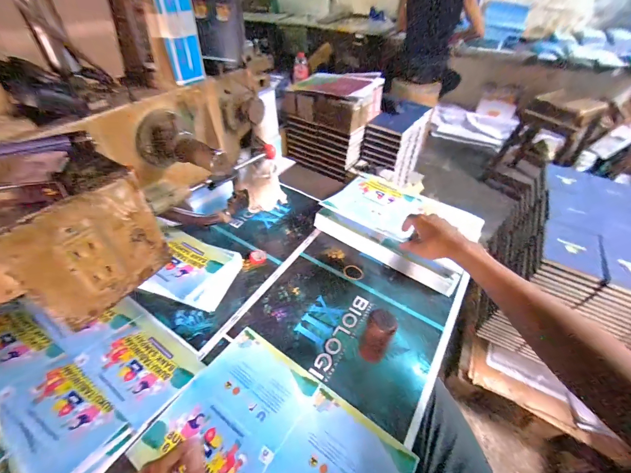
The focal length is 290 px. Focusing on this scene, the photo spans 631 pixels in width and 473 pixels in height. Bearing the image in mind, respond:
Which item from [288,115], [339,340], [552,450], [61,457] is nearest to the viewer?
[61,457]

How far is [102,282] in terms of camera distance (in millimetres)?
290

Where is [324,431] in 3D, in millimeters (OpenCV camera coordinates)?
(12, 265, 395)

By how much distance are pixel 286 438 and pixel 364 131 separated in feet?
5.05

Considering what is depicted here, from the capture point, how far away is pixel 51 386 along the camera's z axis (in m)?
0.39

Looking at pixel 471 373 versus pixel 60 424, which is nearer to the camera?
pixel 60 424

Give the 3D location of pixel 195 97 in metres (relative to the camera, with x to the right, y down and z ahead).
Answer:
(-0.167, -0.194, 0.404)

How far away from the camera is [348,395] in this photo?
42.7cm

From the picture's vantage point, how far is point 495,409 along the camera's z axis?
1.14 meters

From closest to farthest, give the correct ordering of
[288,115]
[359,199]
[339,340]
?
1. [339,340]
2. [359,199]
3. [288,115]

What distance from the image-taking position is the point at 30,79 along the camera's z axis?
0.27 metres

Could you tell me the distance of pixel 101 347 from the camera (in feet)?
1.44

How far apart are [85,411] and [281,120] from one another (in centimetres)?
167.7

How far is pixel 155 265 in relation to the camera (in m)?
0.34

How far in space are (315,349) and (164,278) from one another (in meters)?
0.27

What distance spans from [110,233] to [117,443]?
28.1 cm

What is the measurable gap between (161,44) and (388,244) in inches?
18.74

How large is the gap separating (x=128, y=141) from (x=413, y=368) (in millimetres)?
510

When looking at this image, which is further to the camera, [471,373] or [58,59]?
[471,373]

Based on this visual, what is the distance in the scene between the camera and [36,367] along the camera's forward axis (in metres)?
0.40

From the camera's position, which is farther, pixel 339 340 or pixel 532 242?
pixel 532 242

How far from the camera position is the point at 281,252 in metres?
0.62

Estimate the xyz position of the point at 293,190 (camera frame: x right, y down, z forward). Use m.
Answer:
(-0.058, -0.120, 0.764)
